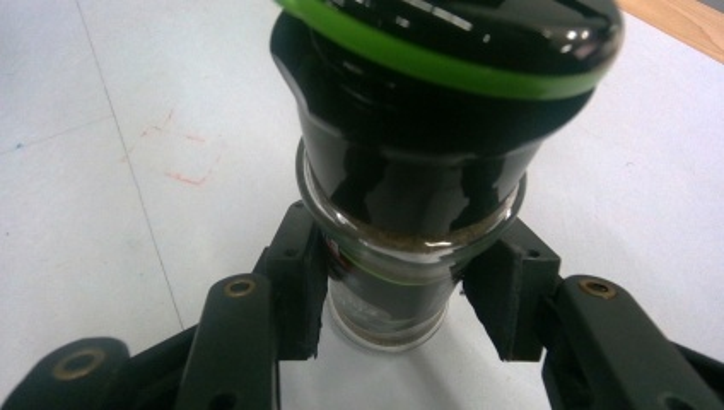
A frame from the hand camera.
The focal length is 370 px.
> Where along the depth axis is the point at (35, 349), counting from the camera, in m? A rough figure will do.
Roughly 0.12 m.
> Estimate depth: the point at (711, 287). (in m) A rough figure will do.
Around 0.13 m.
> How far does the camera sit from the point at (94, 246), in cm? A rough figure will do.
14 cm, roughly.
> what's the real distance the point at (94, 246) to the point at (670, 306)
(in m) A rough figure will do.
roughly 0.22 m
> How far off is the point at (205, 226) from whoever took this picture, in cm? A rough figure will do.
Its depth is about 15 cm.
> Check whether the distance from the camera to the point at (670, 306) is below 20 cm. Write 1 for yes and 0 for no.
1
